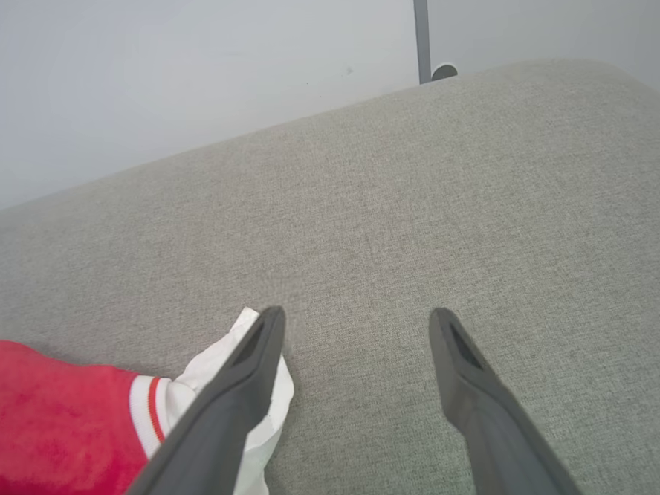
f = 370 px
Can you tell how far the spot at (130, 331) is from the camera?
Answer: approx. 9.8 inches
So how far is the spot at (48, 350) from the spot at (101, 209)?
Answer: approx. 6.0 inches
what is distance of the spot at (347, 197) to the camera
Answer: approx. 11.1 inches
what depth is the spot at (48, 350) at
Answer: approx. 10.2 inches
I'd like to know the distance between the spot at (414, 65) and the spot at (130, 331).
Answer: approx. 20.1 inches
What depth would a depth sensor at the camera report for the spot at (101, 209)?
Answer: approx. 14.3 inches
Distance, the spot at (347, 197) to the spot at (11, 348)?
Answer: approx. 9.4 inches
